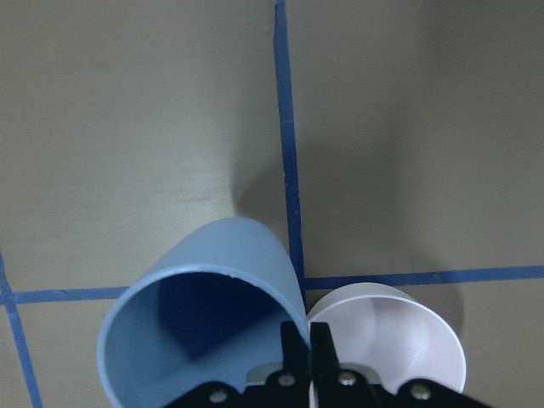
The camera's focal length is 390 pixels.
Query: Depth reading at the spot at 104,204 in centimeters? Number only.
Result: 32.2
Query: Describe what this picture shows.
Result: A robot gripper's dark fingers are near a blue cup and a pale pink cup, above a grayish surface marked with blue lines.
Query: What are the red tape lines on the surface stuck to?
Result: The tape lines are blue, not red; they're on a grayish surface.
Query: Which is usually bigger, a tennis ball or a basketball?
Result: A basketball
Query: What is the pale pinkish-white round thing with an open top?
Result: A cup
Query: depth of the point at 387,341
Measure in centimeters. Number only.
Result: 31.8
